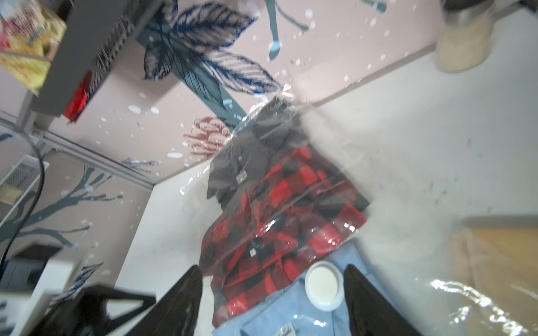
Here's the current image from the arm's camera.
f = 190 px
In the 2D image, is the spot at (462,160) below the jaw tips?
No.
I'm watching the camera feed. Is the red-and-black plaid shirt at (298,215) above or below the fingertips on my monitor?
In the frame, the red-and-black plaid shirt at (298,215) is above the fingertips.
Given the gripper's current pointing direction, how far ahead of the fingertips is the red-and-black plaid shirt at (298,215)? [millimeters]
About 190 mm along the axis.
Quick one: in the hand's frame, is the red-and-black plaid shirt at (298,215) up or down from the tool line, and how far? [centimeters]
Move 12.4 cm down.
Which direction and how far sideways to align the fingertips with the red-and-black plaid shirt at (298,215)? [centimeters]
Maybe 4.6 cm to the right.
